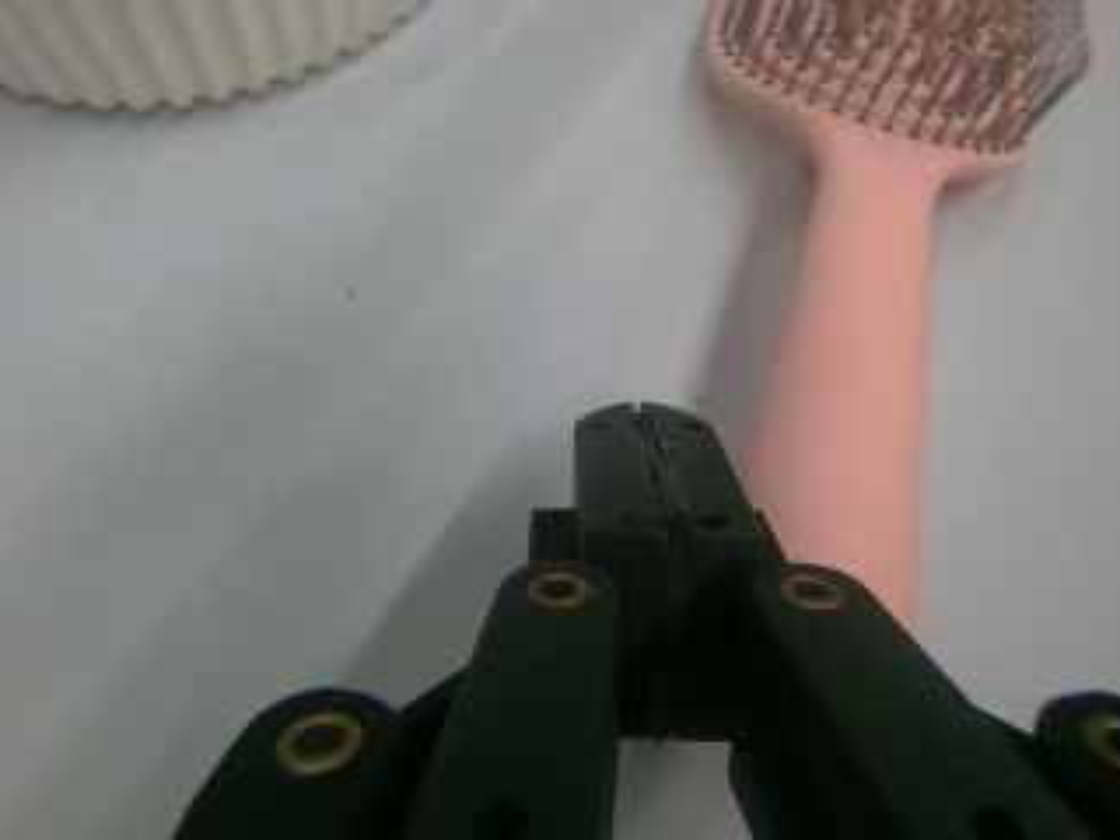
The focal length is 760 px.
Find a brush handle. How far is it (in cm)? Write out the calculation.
Pixel: (834, 442)
Edges: (767, 372), (921, 382)
Size in pixels = sqrt((921 - 767)^2 + (382 - 372)^2) = 154 px
True size: about 2.2 cm
Distance = focal length * true size / size in pixels = 760 * 2.2 / 154 = 10.9 cm
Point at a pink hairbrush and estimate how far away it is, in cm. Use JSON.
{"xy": [911, 85], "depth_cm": 15.2}
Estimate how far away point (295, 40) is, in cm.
14.3
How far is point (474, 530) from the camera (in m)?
0.122
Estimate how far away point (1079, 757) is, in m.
0.055
